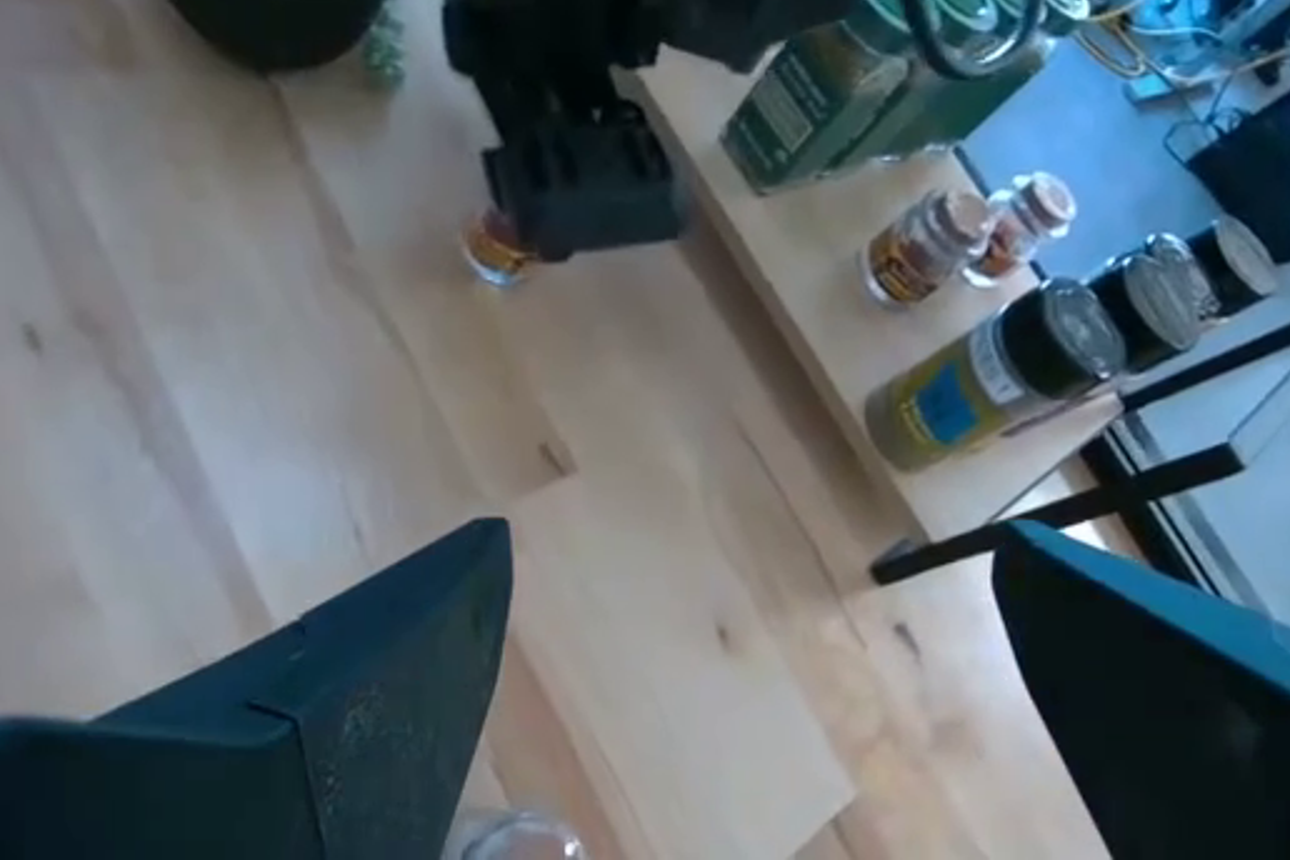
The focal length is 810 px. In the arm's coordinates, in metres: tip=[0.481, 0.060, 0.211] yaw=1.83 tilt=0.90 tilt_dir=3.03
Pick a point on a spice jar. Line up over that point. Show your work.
Spice jar: pixel (923, 248)
Spot straight below the gripper: (451, 707)
Error right in the picture: about 0.182 m
Error up in the picture: about 0.208 m
Picture right, in the arm's axes = (cos(yaw), sin(yaw)) = (cos(1.83), sin(1.83)) = (-0.256, 0.967)
Picture up, in the arm's axes = (-sin(yaw), cos(yaw)) = (-0.967, -0.256)
Move = error right * picture right + error up * picture up = 0.182 * (-0.256, 0.967) + 0.208 * (-0.967, -0.256) = (-0.248, 0.123) m
New position = tip + move = (0.481, 0.060) + (-0.248, 0.123) = (0.233, 0.183) m
Length of the move = sqrt((-0.248)^2 + 0.123^2) = 0.277 m
Already lined up (within 0.02 m)? 0.277 >= 0.02, so no
